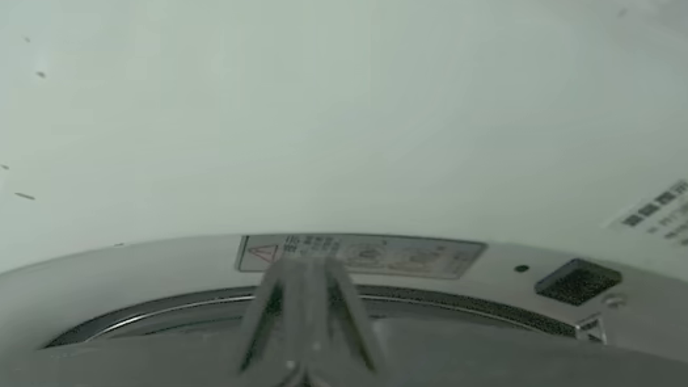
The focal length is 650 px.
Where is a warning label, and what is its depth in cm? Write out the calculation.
Position in the image: (375, 253)
Endpoints: (240, 250), (475, 259)
Apparent size = √((475 − 240)² + (259 − 250)²) = 235 px
Real size ≈ 7.3 cm
Distance = focal length × real size ÷ apparent size = 650 × 7.3 ÷ 235 = 20.2 cm
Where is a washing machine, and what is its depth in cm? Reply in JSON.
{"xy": [67, 43], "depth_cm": 14.7}
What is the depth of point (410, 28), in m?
0.143
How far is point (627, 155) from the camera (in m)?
0.170
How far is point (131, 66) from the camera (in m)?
0.151
